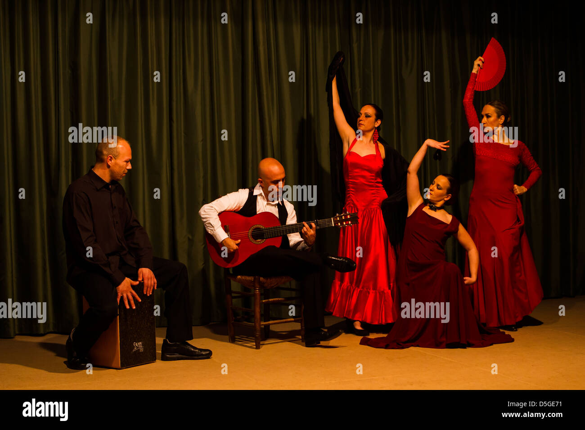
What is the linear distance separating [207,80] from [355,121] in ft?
4.00

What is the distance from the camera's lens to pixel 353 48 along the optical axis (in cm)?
504

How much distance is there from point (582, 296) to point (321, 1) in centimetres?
364

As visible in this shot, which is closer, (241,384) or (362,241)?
(241,384)

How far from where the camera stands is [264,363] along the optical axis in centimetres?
345

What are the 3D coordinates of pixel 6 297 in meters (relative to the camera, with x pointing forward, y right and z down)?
(4.25, -2.02, 0.58)

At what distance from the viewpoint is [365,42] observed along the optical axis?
5.10 meters

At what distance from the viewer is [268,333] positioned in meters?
4.11

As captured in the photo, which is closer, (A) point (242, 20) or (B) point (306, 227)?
(B) point (306, 227)

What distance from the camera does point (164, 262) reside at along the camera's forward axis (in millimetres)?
3578

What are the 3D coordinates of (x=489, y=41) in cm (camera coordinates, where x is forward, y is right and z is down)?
(546, 179, -157)

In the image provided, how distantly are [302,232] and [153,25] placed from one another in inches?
79.9

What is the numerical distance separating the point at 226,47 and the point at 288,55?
52 centimetres

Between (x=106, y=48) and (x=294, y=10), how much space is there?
4.98 ft

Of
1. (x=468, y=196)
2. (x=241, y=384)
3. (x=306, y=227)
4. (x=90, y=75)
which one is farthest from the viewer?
(x=468, y=196)

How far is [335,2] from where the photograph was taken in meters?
5.00

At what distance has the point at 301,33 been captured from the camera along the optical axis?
491 cm

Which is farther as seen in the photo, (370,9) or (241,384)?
(370,9)

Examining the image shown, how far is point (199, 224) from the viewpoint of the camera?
464cm

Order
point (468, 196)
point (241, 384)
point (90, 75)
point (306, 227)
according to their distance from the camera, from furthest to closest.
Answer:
point (468, 196) > point (90, 75) > point (306, 227) > point (241, 384)

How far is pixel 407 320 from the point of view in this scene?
3859 mm

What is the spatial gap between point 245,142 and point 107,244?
1.68 metres

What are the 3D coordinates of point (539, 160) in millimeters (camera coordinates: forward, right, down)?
(5621, 2305, -506)
